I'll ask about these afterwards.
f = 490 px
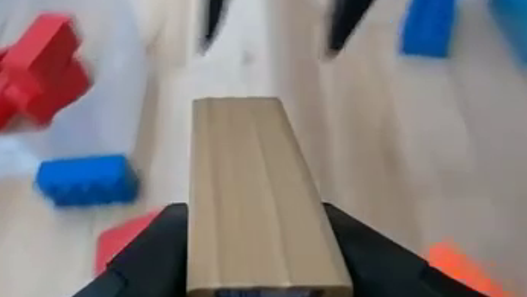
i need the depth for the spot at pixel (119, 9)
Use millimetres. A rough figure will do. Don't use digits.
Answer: Three hundred fifty-six millimetres
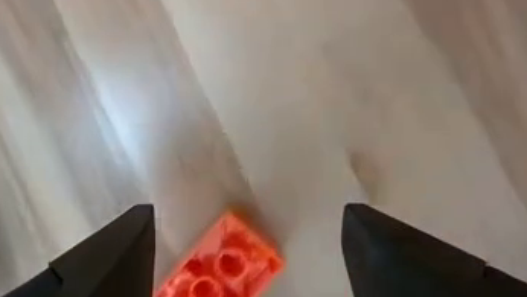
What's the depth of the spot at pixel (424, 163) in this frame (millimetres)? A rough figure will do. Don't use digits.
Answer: Two hundred twenty-three millimetres
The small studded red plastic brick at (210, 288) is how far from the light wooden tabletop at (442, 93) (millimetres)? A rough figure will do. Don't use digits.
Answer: One hundred twenty-eight millimetres
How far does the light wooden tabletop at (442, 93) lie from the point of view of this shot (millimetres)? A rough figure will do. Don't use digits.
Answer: Two hundred twenty-one millimetres
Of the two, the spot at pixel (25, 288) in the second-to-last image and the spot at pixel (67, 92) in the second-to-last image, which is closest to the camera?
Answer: The spot at pixel (25, 288) in the second-to-last image
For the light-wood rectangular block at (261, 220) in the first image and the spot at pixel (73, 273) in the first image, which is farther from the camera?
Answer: The spot at pixel (73, 273) in the first image
